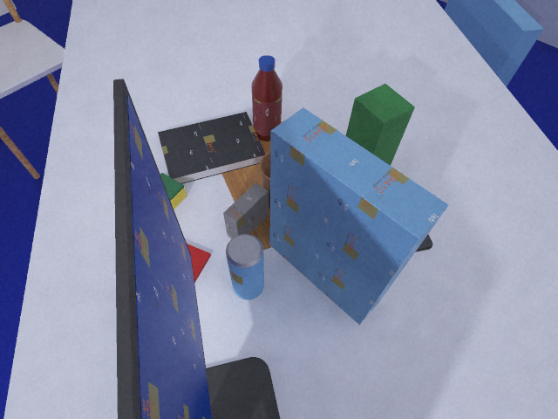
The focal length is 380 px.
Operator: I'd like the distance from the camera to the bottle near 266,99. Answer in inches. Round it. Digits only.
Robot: 28
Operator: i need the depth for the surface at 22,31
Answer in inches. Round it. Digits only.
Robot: 66
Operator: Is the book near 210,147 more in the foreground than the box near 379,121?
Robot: no
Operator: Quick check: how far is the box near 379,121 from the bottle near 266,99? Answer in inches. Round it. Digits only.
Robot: 9
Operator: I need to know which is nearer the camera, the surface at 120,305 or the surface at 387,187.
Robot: surface at 120,305
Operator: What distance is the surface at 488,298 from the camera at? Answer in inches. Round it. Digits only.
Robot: 25
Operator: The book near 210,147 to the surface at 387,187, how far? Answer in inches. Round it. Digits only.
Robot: 18
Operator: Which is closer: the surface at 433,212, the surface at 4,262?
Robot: surface at 433,212
